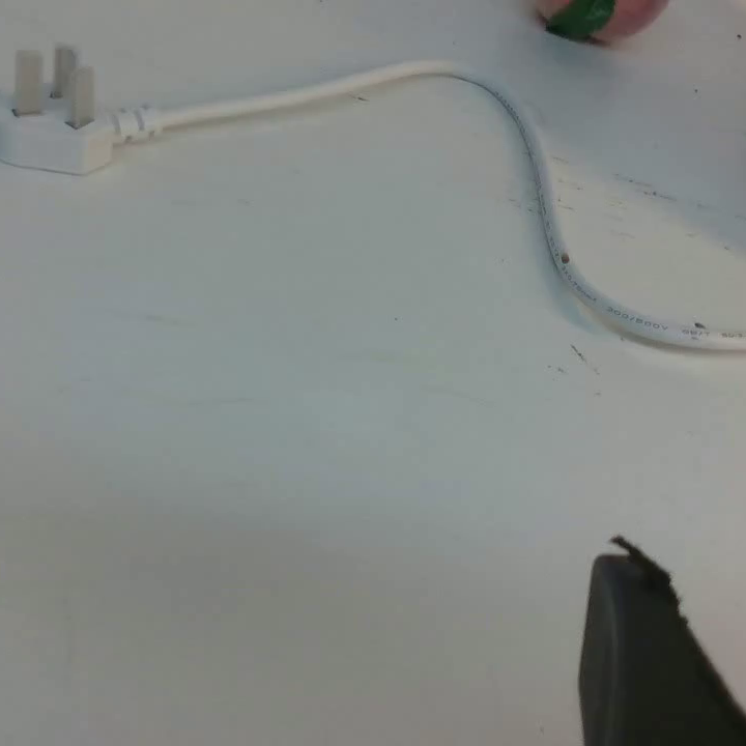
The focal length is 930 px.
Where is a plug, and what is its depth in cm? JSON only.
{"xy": [54, 136], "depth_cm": 29.5}
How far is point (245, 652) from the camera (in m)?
0.207
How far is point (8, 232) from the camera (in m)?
0.272
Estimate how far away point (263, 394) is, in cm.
26.1
